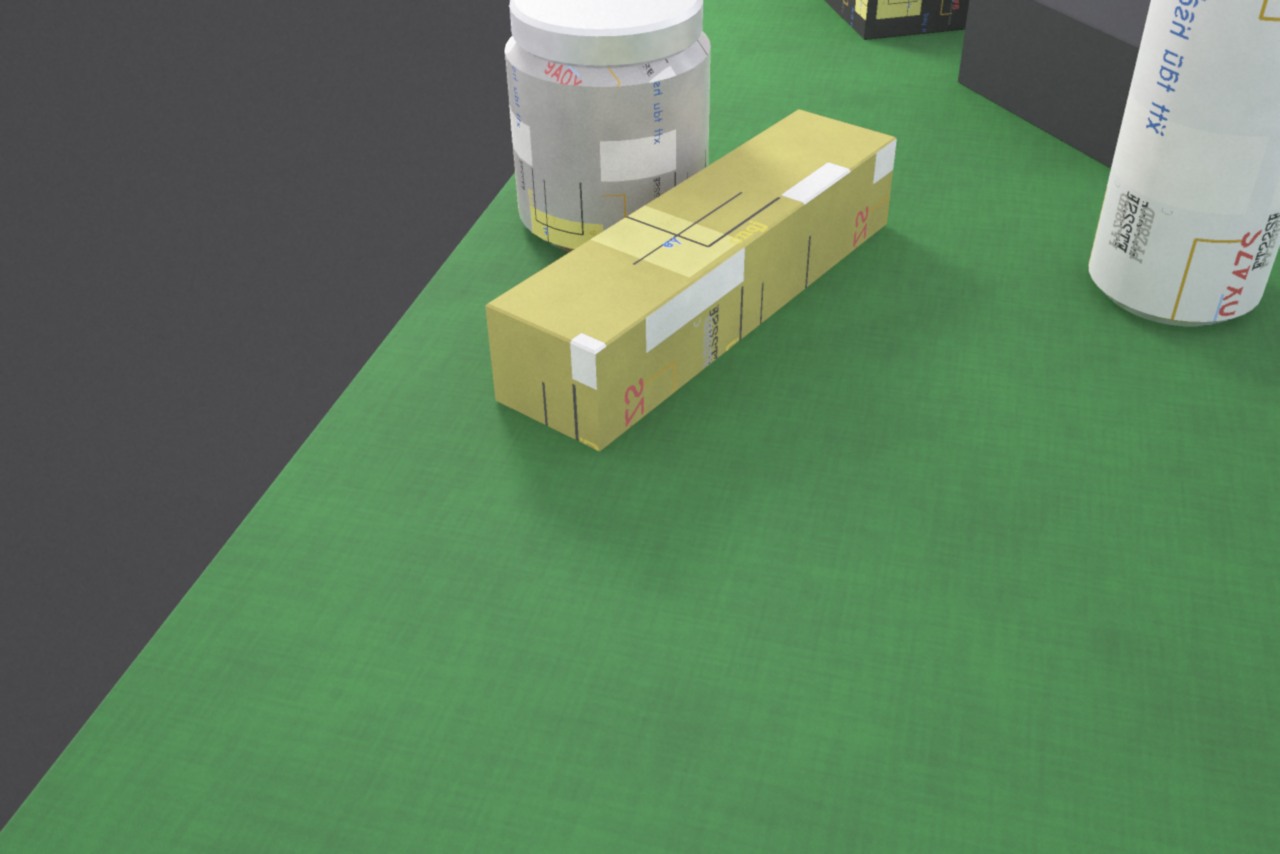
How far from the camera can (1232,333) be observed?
18.27 inches

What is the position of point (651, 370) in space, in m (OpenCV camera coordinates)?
(0.004, -0.019, 0.421)

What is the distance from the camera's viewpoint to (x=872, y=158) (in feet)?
1.630

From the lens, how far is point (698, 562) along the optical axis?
373 millimetres

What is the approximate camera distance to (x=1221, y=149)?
16.52 inches

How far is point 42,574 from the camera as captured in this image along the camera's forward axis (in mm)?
1719

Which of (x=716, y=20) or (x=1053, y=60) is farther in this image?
(x=716, y=20)

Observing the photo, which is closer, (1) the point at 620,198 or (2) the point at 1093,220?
(1) the point at 620,198

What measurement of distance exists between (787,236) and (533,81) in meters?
0.113

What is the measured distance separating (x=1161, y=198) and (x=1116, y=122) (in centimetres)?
13.5

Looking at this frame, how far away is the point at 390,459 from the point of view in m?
0.414

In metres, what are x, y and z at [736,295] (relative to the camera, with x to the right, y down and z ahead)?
(0.035, -0.047, 0.449)

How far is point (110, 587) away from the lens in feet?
5.566

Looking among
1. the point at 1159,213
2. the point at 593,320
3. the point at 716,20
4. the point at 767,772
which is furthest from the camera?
the point at 716,20

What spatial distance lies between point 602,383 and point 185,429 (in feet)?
5.653

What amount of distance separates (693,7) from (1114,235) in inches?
7.06

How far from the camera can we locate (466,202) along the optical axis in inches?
100.62
